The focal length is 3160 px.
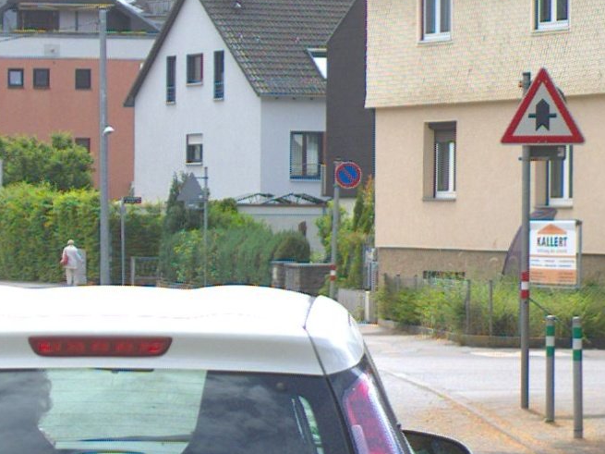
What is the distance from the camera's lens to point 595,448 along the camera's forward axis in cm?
2552

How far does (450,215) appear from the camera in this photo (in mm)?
56584

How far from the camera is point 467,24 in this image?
183 feet

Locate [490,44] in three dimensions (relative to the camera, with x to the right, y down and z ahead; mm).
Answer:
(3253, -3127, 55093)

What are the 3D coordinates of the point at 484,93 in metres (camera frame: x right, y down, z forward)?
(3.16, -2.29, 55.10)

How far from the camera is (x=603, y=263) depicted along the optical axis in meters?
49.6

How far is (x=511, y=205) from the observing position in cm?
5471

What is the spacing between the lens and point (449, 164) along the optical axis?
5660 centimetres

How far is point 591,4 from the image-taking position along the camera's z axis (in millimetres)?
52454

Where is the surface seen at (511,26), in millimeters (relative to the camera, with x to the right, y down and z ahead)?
(3573, -3414, 54425)

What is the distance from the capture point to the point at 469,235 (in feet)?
184

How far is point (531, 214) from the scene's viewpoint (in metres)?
54.1
